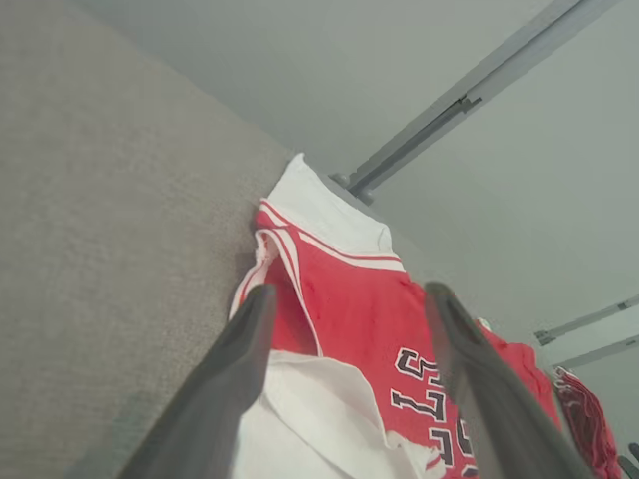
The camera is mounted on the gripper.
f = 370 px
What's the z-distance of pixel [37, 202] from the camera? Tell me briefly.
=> Pixel [37, 202] is at a depth of 17.6 centimetres.
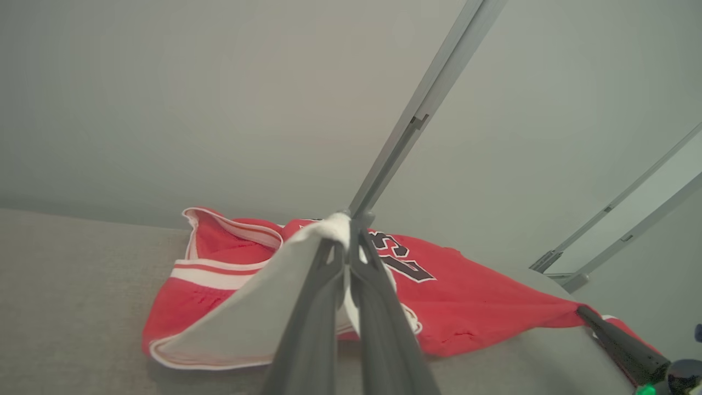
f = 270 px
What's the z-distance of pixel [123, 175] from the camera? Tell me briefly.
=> Pixel [123, 175] is at a depth of 42.5 centimetres.
